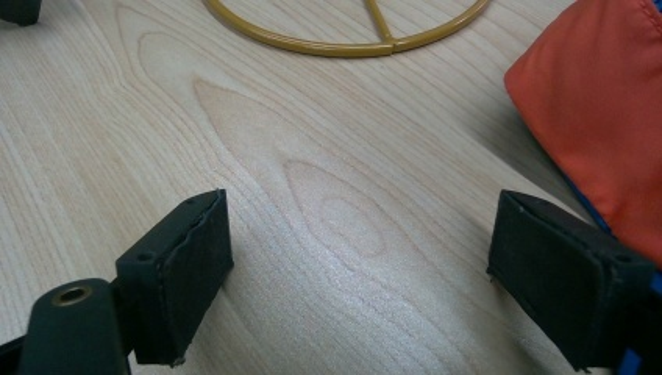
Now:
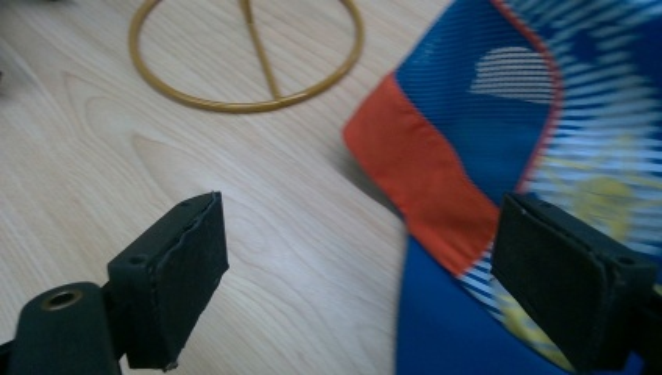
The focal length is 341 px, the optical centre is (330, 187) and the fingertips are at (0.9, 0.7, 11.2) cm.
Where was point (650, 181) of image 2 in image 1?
out of view
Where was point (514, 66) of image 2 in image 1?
out of view
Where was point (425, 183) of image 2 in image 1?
[657, 167]
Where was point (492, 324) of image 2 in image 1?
out of view
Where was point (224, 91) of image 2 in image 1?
[314, 30]
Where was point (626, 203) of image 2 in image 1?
out of view
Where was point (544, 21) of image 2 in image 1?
out of view
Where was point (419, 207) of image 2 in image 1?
[639, 205]
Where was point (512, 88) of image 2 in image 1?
out of view
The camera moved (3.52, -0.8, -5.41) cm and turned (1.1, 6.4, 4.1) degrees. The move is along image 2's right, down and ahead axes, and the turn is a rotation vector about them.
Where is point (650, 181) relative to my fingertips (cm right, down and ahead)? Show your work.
Same point in image 1: out of view, so can't triangulate
Depth ≈ 9.5 cm
Right of the camera = (x - centre x) * depth / focal length = (650 - 330) * 9.5 / 341 = 8.9 cm
Down from the camera = (y - centre y) * depth / focal length = (181 - 187) * 9.5 / 341 = -0.2 cm
From the fingertips = (right, down, depth) - fingertips = (8.9, -0.2, 9.5) - (0.9, 0.7, 11.2) = (8.0, -0.9, -1.7) cm
Is that point where the fingertips would close? no
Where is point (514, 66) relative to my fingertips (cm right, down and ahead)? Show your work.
Same point in image 1: out of view, so can't triangulate
Depth ≈ 12.2 cm
Right of the camera = (x - centre x) * depth / focal length = (514 - 330) * 12.2 / 341 = 6.6 cm
Down from the camera = (y - centre y) * depth / focal length = (66 - 187) * 12.2 / 341 = -4.3 cm
From the fingertips = (right, down, depth) - fingertips = (6.6, -4.3, 12.2) - (0.9, 0.7, 11.2) = (5.7, -5.0, 1.0) cm
Is that point where the fingertips would close? no
